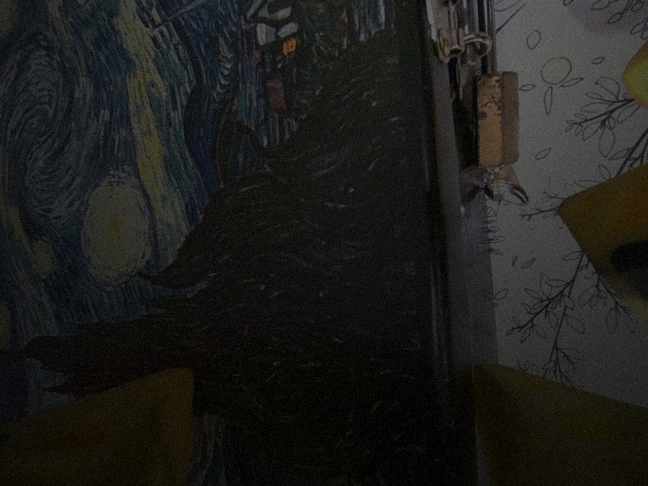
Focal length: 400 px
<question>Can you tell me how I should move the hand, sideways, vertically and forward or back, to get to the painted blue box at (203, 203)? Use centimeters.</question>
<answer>3.2 to the left, then 3.9 up, then 2.2 forward</answer>
